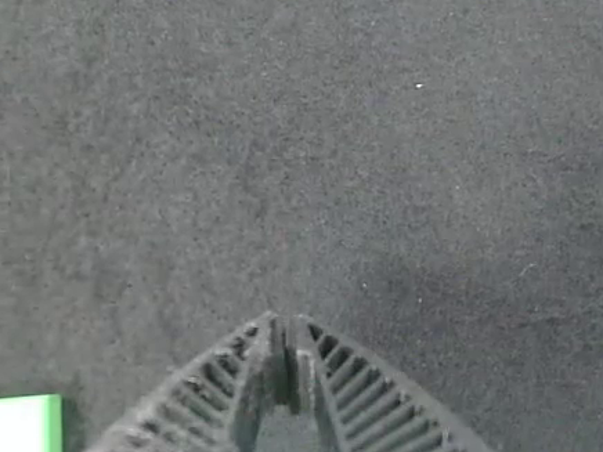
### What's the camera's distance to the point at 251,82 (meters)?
Close to 0.182 meters.

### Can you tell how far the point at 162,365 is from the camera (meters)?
0.162 meters, roughly.

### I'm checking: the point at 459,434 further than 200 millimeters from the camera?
No

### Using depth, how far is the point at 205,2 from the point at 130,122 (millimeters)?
Around 42 millimeters, point to point.

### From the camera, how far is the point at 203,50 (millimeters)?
It's roughly 185 millimeters from the lens.

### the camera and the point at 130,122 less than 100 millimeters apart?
No

